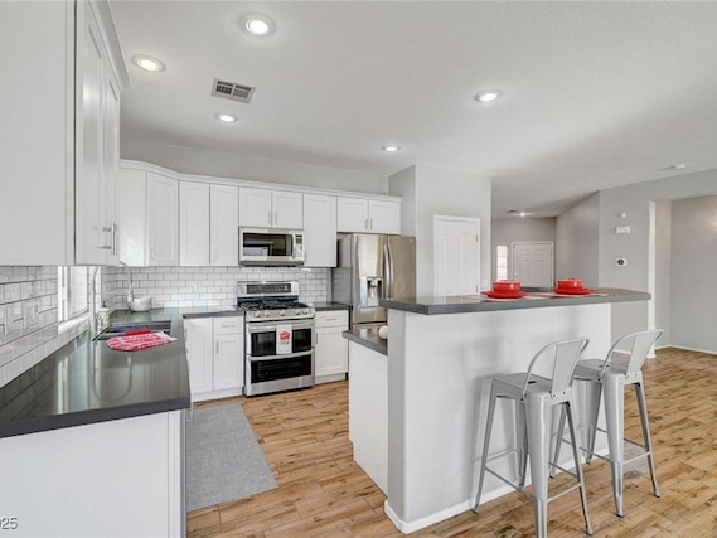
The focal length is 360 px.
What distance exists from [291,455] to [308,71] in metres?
2.71

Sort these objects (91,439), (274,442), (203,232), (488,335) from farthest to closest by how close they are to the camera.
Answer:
(203,232)
(274,442)
(488,335)
(91,439)

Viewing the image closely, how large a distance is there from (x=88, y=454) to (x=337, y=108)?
2.79 m

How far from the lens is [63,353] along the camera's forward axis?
5.65 feet

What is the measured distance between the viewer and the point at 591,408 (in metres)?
2.41

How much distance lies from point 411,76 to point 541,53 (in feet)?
2.63

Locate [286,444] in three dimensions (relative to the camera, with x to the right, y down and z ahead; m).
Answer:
(-0.56, 1.36, 2.74)

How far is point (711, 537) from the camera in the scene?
186 centimetres

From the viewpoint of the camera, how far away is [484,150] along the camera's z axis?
4060mm

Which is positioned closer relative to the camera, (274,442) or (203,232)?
(274,442)

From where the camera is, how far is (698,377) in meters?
4.65

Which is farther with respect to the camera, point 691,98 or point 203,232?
point 203,232

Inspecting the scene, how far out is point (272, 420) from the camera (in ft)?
10.4

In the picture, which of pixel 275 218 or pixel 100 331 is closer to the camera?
pixel 100 331

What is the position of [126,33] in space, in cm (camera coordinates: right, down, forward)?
(-132, -134, 199)

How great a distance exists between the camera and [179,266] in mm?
3756

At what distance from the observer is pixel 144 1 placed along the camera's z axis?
69.2 inches

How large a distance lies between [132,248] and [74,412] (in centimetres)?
266

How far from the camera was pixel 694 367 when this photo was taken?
202 inches

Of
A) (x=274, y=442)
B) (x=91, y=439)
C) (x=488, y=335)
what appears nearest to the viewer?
(x=91, y=439)

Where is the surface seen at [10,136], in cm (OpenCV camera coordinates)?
(-96, -36, 95)

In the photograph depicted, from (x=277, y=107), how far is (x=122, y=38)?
1.15 meters

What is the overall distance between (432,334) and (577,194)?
611cm
